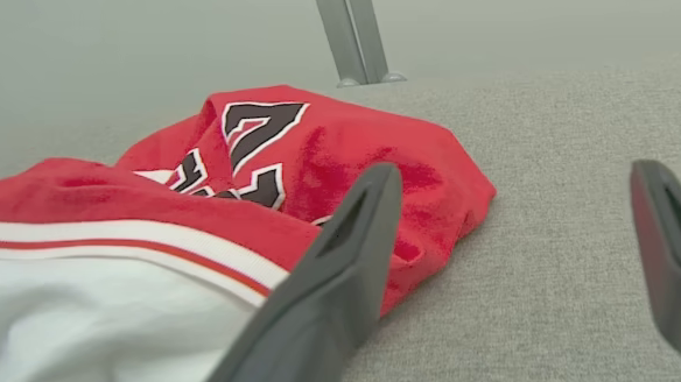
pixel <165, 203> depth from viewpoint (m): 0.25
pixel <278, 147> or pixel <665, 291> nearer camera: pixel <665, 291>
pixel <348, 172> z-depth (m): 0.27
